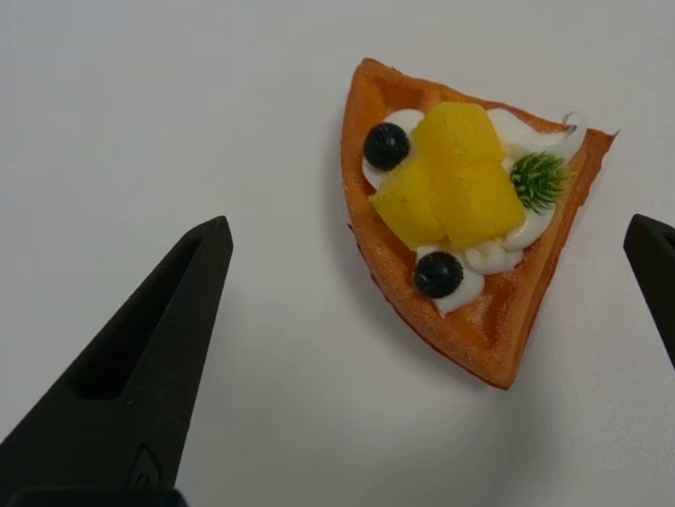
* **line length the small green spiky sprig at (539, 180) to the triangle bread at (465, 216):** 2.5 centimetres.
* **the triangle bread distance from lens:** 13.9 centimetres.
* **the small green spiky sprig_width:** 1.6 centimetres.
